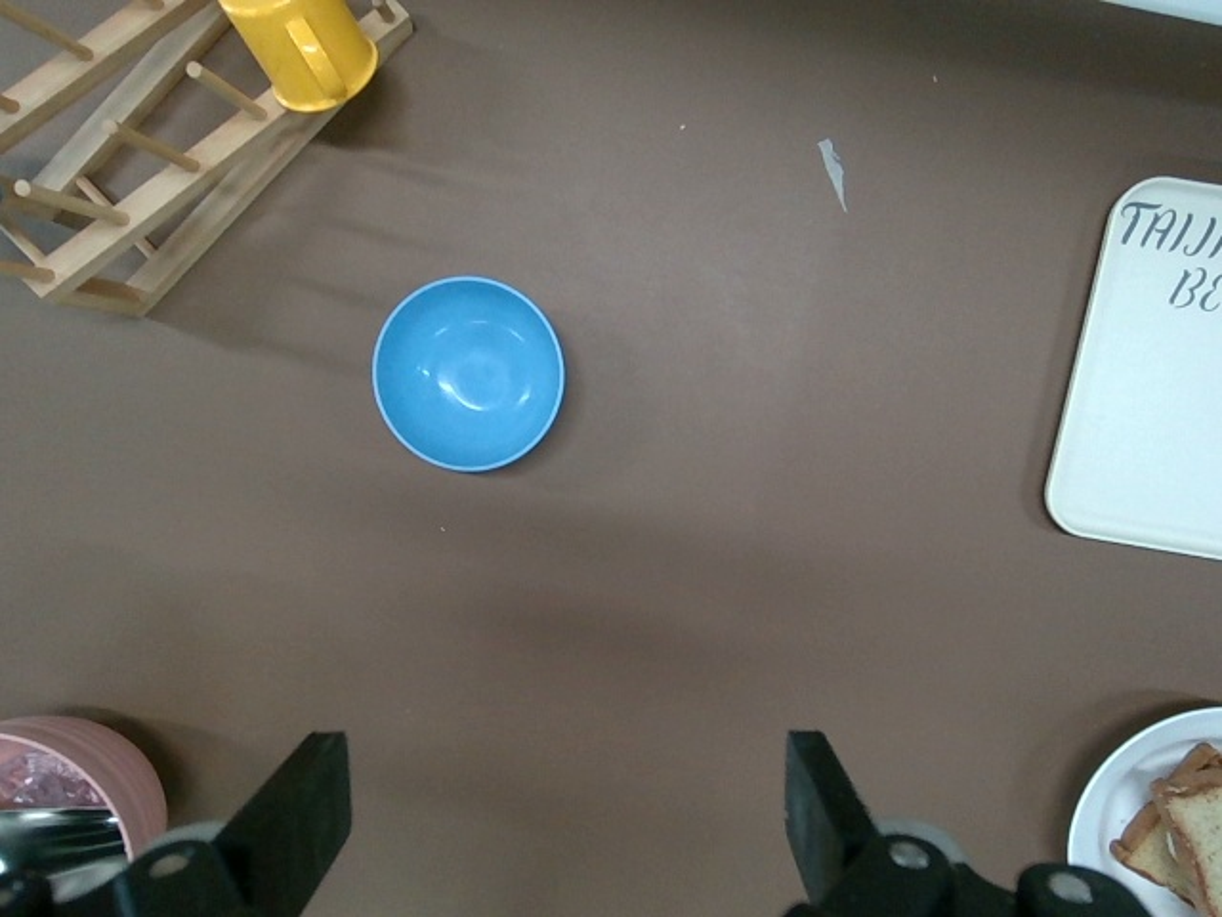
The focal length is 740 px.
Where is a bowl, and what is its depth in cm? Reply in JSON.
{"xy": [468, 362], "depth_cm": 55.0}
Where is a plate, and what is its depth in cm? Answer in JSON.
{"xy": [1117, 791], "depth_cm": 57.2}
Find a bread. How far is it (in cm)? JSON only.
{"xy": [1142, 849], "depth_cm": 56.4}
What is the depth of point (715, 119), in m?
0.538
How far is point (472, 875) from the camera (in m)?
0.610
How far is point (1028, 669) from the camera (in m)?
0.574
